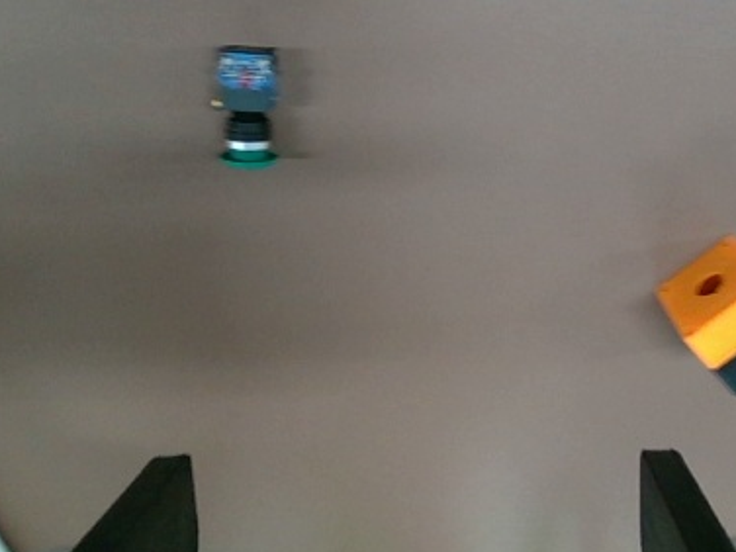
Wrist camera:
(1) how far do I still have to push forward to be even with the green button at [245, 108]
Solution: 34.1 cm
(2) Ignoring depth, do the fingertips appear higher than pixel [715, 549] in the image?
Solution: yes
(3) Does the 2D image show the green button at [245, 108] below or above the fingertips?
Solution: above
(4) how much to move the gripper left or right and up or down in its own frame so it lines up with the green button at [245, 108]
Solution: 13.1 cm left, then 7.3 cm up
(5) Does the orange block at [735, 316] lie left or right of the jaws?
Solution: right
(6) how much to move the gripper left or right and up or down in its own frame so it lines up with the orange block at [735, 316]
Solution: 19.5 cm right, then 6.7 cm down
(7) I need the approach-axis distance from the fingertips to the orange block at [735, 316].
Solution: 34.3 cm
